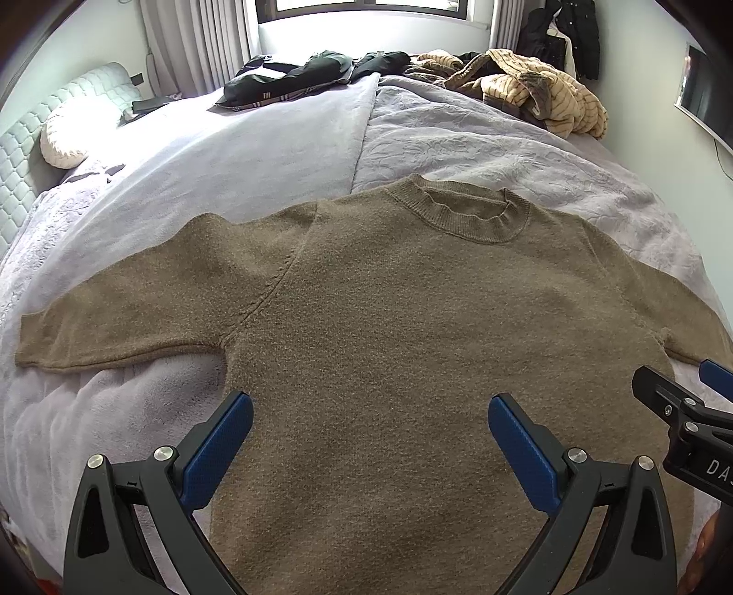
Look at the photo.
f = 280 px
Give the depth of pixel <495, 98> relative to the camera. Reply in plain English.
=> The camera is 49.7 cm from pixel <495, 98>.
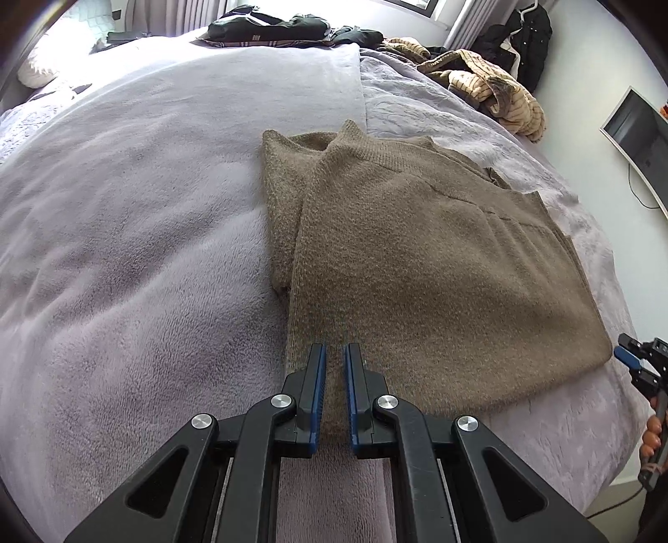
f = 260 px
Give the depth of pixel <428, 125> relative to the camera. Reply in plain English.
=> The camera is 32.5 cm from pixel <428, 125>.
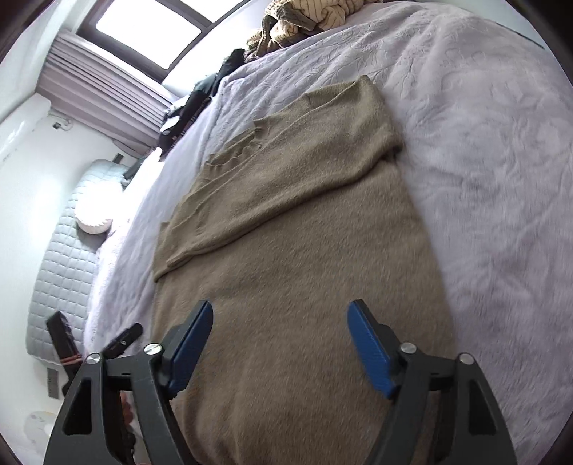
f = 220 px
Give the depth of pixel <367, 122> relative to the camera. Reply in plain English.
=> The camera is 19.8 cm from pixel <367, 122>.
